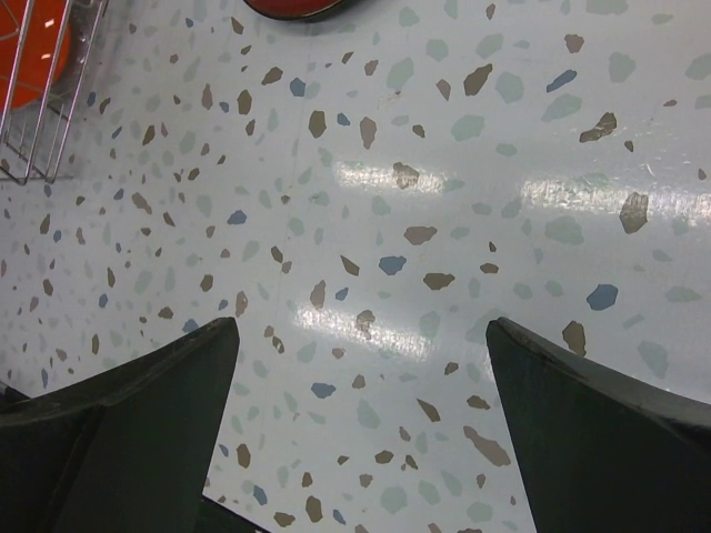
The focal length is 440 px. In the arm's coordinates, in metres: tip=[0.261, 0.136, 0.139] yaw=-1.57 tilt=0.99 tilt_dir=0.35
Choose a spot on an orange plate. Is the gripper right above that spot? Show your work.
Orange plate: at (36, 71)
Spot straight below the gripper: (461, 307)
Error right in the image ≈ -0.368 m
Error up in the image ≈ 0.206 m
Image right, in the arm's axes = (cos(yaw), sin(yaw)) = (cos(-1.57), sin(-1.57)) = (0.001, -1.000)
Image up, in the arm's axes = (-sin(yaw), cos(yaw)) = (1.000, 0.001)
Move = error right · image right + error up · image up = -0.368 · (0.001, -1.000) + 0.206 · (1.000, 0.001) = (0.206, 0.368) m
New position = tip + move = (0.261, 0.136) + (0.206, 0.368) = (0.467, 0.504) m
Distance to move = √(0.206² + 0.368²) = 0.422 m
Lined up (within 0.02 m)? 0.422 ≥ 0.02, so no
